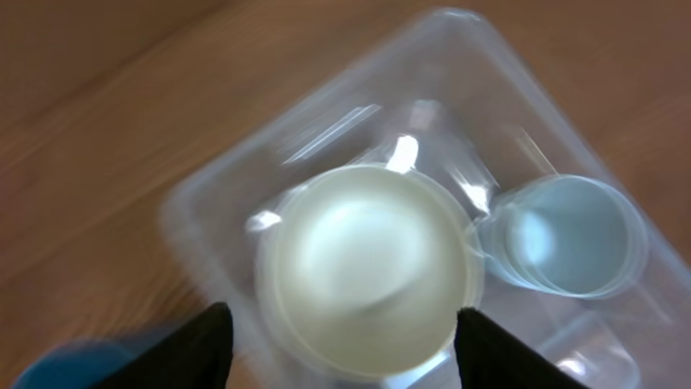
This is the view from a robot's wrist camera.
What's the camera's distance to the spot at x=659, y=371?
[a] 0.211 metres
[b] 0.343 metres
[b] 0.343 metres
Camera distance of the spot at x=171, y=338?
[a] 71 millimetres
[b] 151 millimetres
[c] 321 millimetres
[a] 71 millimetres
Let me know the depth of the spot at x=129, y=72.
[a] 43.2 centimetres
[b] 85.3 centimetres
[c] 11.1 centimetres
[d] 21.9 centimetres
[a] 43.2 centimetres
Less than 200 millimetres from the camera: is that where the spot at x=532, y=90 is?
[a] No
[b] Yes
[a] No
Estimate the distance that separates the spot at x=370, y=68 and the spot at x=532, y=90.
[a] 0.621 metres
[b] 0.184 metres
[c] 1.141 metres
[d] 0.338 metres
[b] 0.184 metres
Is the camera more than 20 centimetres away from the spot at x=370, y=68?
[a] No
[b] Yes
[b] Yes
